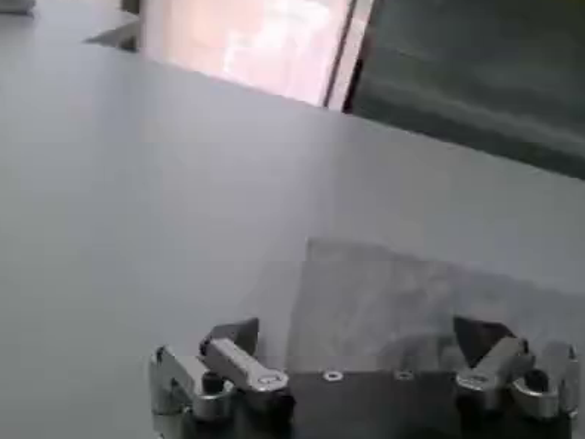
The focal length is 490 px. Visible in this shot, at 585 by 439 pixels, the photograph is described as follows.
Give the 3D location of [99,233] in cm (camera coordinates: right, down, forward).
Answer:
(-10.3, 0.7, 27.2)

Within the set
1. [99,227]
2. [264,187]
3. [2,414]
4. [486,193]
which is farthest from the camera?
[486,193]

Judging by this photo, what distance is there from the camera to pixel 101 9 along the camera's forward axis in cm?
72.1

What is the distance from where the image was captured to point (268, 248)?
300 mm

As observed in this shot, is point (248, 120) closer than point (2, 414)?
No

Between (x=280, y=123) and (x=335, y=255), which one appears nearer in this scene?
(x=335, y=255)

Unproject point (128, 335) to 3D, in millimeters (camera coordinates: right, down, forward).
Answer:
(-70, 50, 216)

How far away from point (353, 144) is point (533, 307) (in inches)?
9.94

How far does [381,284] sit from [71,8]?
2.049 feet

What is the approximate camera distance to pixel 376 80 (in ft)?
3.592

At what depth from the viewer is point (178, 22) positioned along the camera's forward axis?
1676 mm

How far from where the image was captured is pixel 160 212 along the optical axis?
30.5 centimetres

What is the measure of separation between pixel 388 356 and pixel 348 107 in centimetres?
84.2

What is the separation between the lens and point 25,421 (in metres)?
0.174

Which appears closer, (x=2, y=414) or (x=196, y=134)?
(x=2, y=414)

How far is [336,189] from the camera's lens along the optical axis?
39.8cm

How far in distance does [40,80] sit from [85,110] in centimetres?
6.8

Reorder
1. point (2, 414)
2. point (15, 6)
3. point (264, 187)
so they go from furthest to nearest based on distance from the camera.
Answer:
1. point (15, 6)
2. point (264, 187)
3. point (2, 414)

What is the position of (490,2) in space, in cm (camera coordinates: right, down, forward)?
(57.0, -62.3, 134.1)

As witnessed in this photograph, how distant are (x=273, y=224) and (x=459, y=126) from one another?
1.280 metres

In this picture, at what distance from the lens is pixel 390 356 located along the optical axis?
0.794 ft

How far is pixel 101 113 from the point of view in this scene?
1.342 ft

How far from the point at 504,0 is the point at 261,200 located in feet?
4.330
